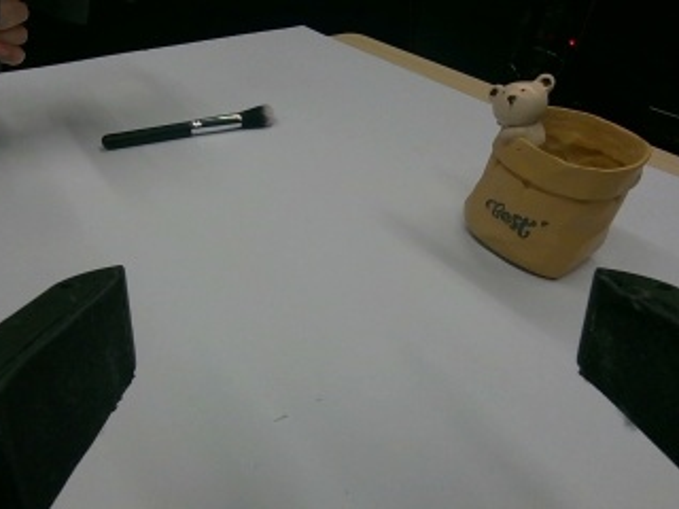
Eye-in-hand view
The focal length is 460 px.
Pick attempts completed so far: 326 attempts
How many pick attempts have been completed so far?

So far, 326 pick attempts have been completed.

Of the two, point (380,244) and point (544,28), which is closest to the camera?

Point (380,244).

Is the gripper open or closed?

The gripper is open, with its two jaws spread wide apart.

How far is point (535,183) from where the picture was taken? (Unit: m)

0.254 m.

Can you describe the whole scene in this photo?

A white tabletop holds a black-handled brush on the left and a tan pot with a small white bear figure on its rim on the right. Two dark gripper jaws come in from the lower sides, and part of a hand shows at the upper left. The background beyond the table is dark.

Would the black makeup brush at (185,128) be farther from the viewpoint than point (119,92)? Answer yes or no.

No.

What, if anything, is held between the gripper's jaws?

Nothing

